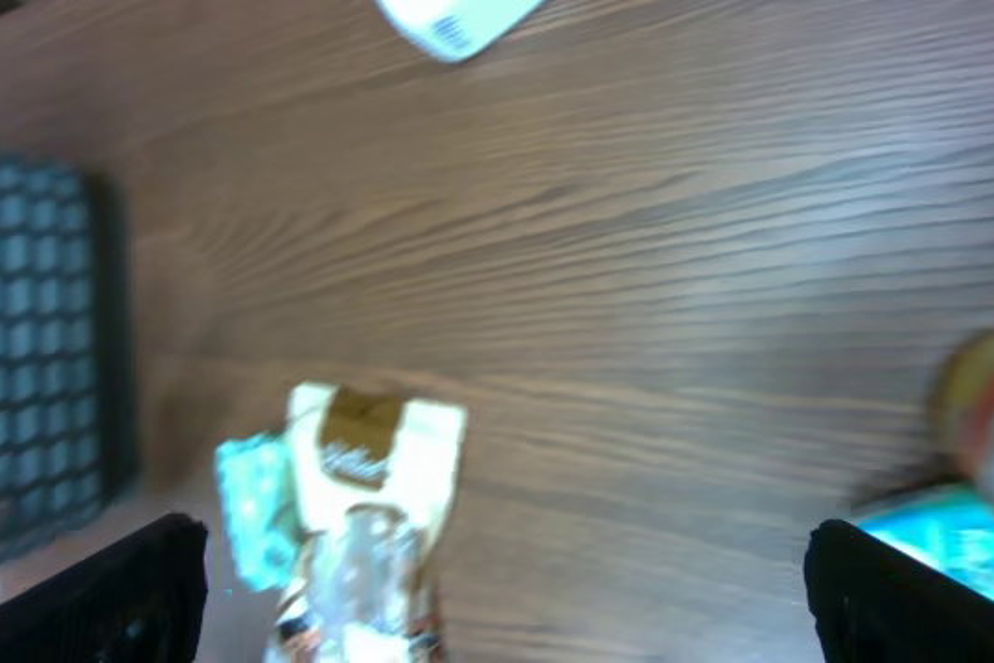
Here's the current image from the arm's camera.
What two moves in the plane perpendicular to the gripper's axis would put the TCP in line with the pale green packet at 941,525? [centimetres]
18.6 to the right, 11.7 down
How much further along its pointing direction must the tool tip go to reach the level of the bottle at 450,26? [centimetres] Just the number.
32.1
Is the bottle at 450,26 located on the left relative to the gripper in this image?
yes
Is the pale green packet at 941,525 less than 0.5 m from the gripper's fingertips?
yes
